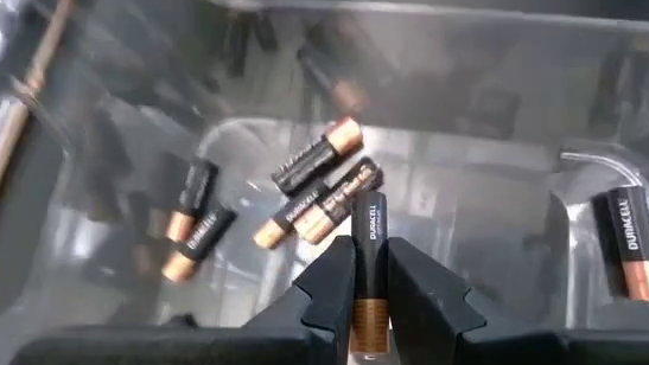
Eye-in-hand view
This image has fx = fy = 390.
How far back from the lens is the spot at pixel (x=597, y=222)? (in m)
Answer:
0.178 m
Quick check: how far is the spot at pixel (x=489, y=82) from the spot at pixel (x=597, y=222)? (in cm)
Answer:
8.9 cm
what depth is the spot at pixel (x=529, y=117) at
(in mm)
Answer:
197 mm
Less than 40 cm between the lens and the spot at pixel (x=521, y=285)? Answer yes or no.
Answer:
Yes
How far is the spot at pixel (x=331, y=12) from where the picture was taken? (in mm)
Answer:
233 mm
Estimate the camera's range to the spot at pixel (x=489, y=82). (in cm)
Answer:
20.6 cm
